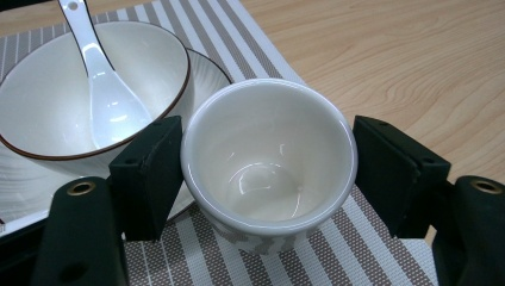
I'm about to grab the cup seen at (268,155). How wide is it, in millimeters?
65 millimeters
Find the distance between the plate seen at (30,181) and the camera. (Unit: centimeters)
18.9 centimeters
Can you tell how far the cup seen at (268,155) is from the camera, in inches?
5.6 inches
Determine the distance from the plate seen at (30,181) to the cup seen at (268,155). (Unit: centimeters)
18.0 centimeters
